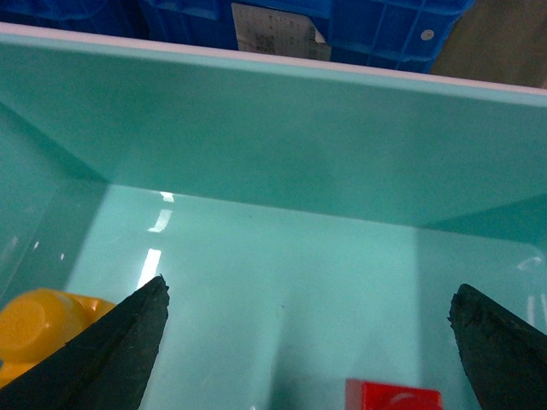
Determine the displacement, expressed in the gripper frame, that brings the fingertips to the blue box at [111, 17].
A: left by 18.4 cm, down by 6.9 cm, forward by 32.1 cm B: left by 18.4 cm, up by 6.9 cm, forward by 32.1 cm C: right by 18.4 cm, down by 6.9 cm, forward by 32.1 cm D: right by 18.4 cm, up by 6.9 cm, forward by 32.1 cm
B: left by 18.4 cm, up by 6.9 cm, forward by 32.1 cm
